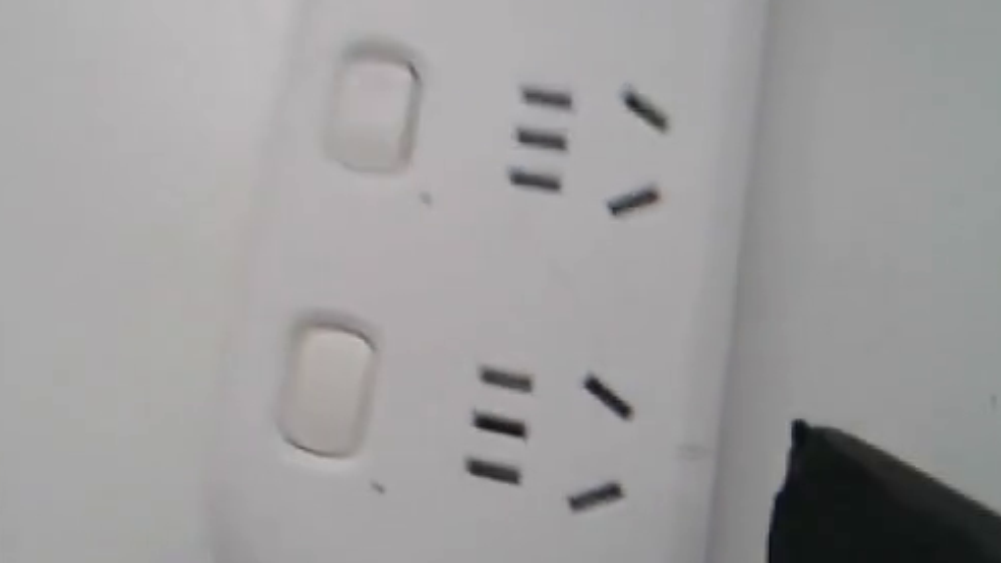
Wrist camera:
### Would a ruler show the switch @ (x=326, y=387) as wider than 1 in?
no

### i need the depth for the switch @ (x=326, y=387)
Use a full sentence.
From where the picture was taken, the switch @ (x=326, y=387) is about 14.8 cm away.

